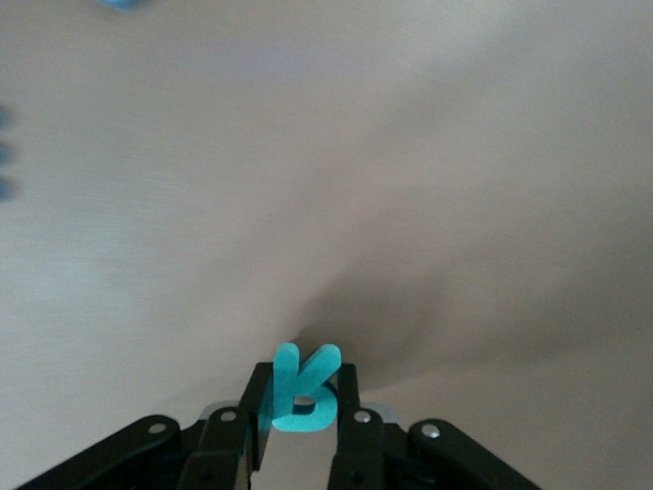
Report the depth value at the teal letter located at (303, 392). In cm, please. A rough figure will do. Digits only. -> 14
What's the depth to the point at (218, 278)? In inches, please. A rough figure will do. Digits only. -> 6
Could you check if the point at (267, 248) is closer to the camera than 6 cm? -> Nope.
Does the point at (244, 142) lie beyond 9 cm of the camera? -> Yep.
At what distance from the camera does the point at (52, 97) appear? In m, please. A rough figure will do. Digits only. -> 0.15
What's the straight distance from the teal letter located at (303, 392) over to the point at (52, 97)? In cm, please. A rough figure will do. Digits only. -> 14
